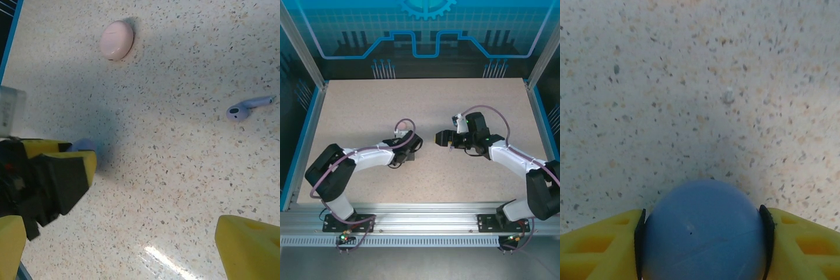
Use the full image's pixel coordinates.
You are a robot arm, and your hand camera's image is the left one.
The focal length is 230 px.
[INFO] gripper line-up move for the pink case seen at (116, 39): 0 cm to the left and 6 cm up
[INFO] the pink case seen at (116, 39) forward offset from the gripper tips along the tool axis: 24 cm
